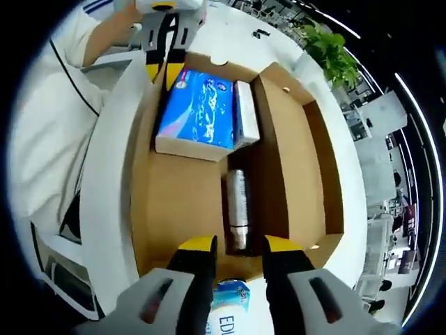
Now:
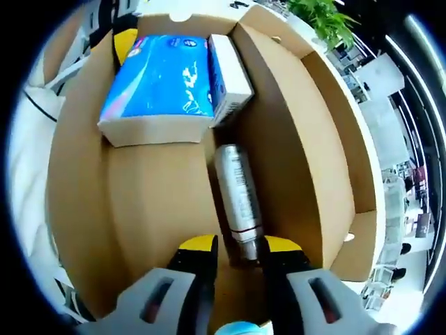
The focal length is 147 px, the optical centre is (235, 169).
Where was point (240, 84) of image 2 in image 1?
[252, 130]
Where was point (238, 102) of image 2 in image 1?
[249, 142]
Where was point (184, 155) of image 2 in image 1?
[205, 169]
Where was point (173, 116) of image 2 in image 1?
[209, 145]
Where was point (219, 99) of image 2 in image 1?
[237, 138]
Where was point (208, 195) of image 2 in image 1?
[218, 200]
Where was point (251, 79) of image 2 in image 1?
[260, 125]
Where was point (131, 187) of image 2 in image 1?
[164, 184]
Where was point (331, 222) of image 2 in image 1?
[298, 227]
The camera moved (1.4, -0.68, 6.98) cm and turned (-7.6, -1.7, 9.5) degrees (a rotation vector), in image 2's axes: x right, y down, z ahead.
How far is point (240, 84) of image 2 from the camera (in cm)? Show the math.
In image 1: (252, 130)
Lens distortion: too large to triangulate
Estimated depth ≈ 11.5 cm
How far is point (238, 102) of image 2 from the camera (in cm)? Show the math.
In image 1: (249, 142)
Lens distortion: too large to triangulate
Estimated depth ≈ 12.7 cm
